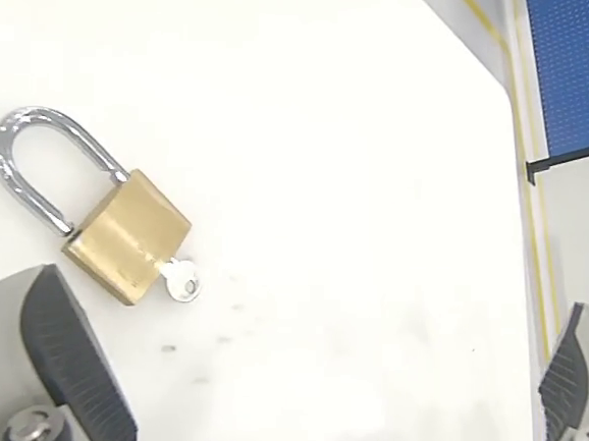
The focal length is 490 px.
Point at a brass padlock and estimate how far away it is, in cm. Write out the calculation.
Location: (127, 241)
Edges: (7, 116), (191, 299)
Size in the image = √((191 − 7)² + (299 − 116)²) = 260 px
Actual size ≈ 10.0 cm
Distance = focal length × actual size ÷ size in the image = 490 × 10.0 ÷ 260 = 18.8 cm
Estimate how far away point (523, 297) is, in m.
0.629
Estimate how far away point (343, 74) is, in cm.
34.1
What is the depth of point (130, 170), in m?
0.207
